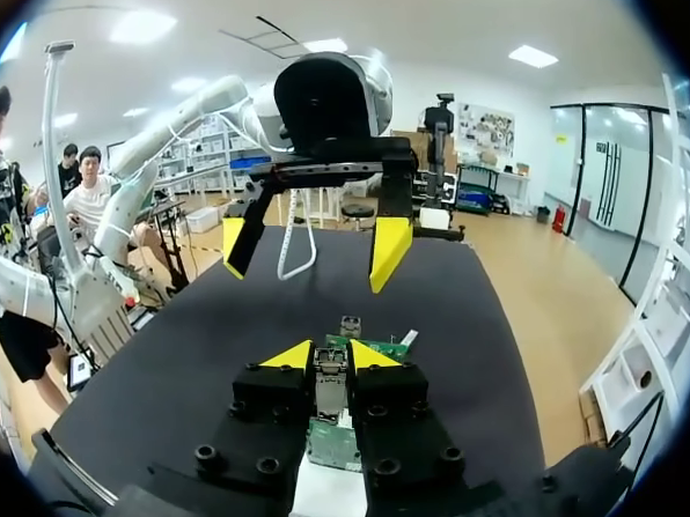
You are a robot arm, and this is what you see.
Q1. Which object, the card near (329, 445) or the spot at (427, 268), has more distance to the camera?
A1. The spot at (427, 268)

Q2. please estimate depth for the spot at (215, 135)
A2. Around 416 centimetres

Q3. Which sits closer to the camera, the spot at (169, 88) or the spot at (491, 332), in this frame?
A3. The spot at (491, 332)

Q4. How far from the spot at (169, 88) is the card near (329, 445)?
A4. Around 587 centimetres

Q5. How far from the camera would you say the spot at (295, 268) is?
A5. Around 55 centimetres

Q6. What's the camera depth reading for the spot at (487, 112)?
A6. Around 319 centimetres

Q7. If I'm looking through this camera, how far away is the spot at (505, 111)?
A7. Around 307 centimetres

Q8. how far is it the spot at (505, 111) to the spot at (487, 112)
A8. Around 37 centimetres

